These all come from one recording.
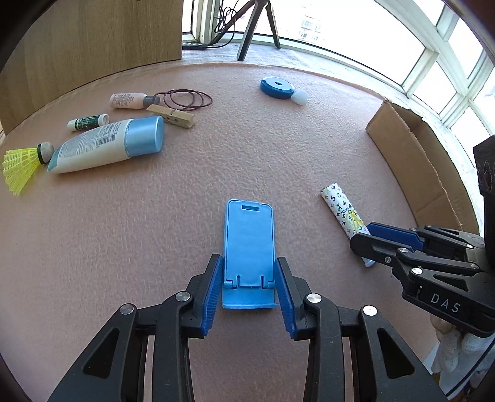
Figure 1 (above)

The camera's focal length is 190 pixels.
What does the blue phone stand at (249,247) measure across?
Roughly 3.6 cm.
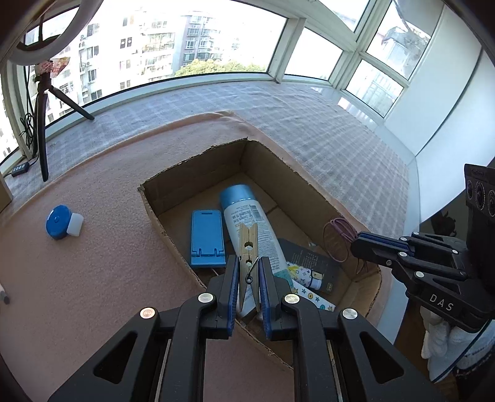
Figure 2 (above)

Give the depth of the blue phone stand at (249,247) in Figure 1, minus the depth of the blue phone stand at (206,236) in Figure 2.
-8.3 cm.
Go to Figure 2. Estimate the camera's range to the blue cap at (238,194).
Roughly 22.8 cm.
